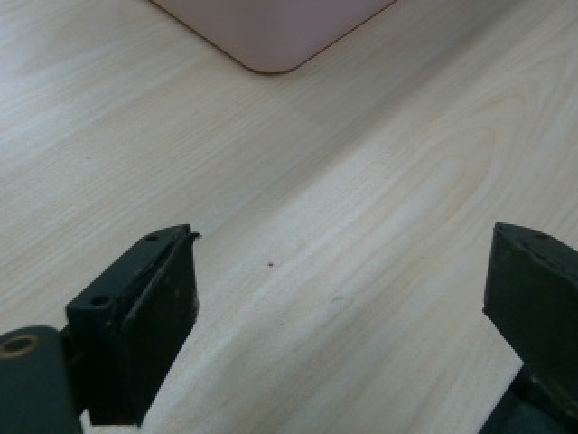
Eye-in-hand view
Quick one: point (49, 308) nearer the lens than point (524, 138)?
Yes.
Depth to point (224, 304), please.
About 5in.
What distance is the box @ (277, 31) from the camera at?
About 7in.
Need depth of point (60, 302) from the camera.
About 5in.
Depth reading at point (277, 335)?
About 5in.
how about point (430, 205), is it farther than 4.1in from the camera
Yes.
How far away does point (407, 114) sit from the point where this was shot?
About 7in.
